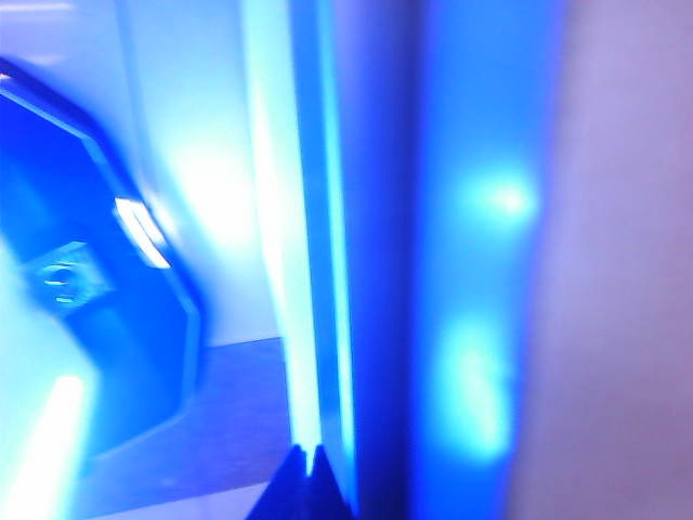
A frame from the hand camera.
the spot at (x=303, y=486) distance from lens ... 0.083 m
